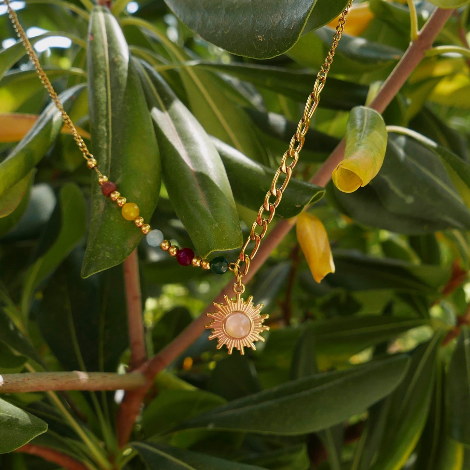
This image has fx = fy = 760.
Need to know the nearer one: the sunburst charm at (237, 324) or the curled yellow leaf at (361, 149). curled yellow leaf
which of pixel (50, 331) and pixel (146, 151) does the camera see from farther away pixel (50, 331)
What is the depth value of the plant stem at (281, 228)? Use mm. 249
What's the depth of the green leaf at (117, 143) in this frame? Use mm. 218
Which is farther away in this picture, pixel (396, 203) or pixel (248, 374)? pixel (248, 374)
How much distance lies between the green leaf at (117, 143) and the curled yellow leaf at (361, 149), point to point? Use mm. 70
